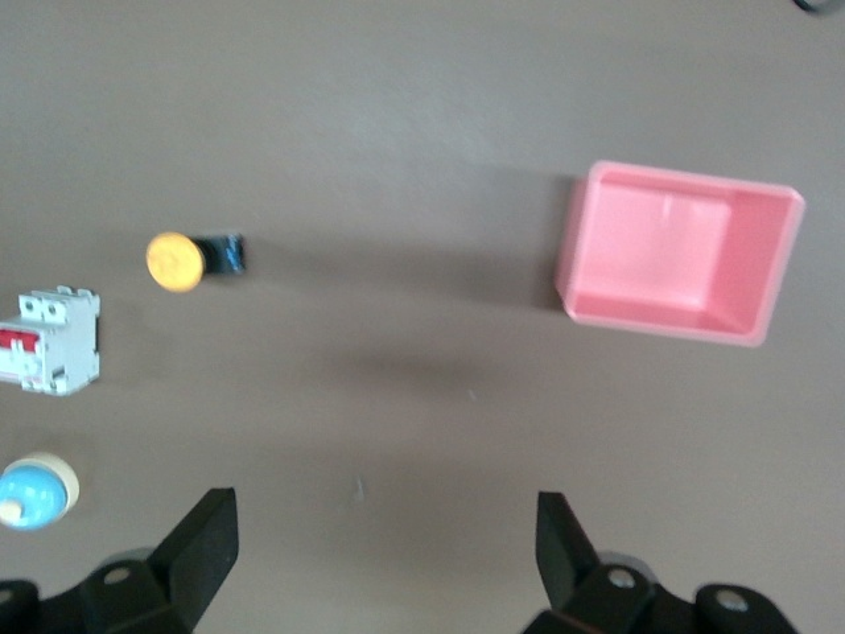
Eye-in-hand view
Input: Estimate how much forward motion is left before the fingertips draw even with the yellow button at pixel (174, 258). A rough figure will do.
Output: 0.19 meters
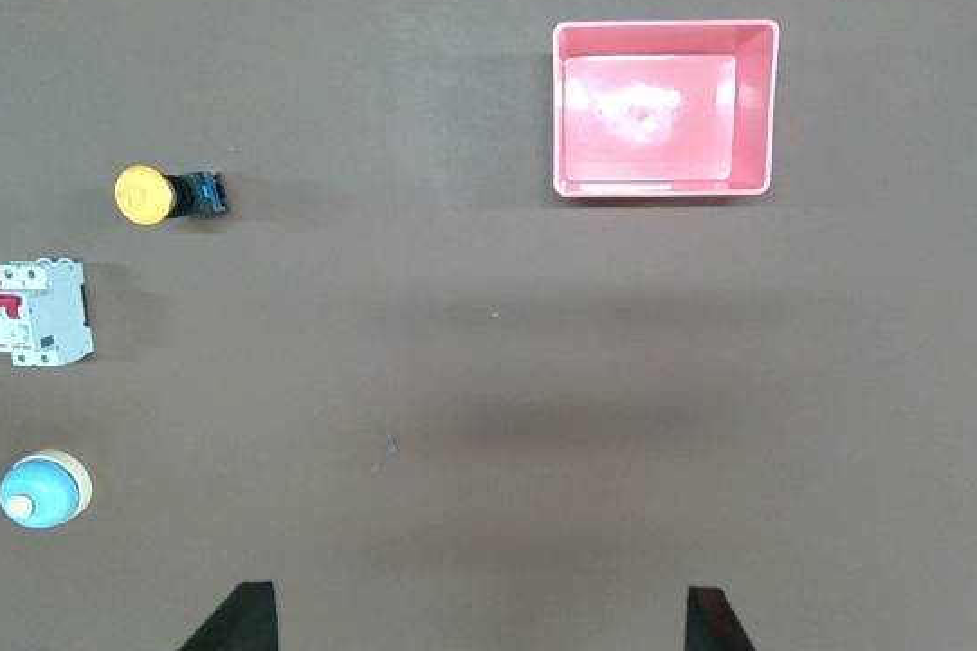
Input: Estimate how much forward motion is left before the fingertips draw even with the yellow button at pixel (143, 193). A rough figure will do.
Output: 0.32 meters
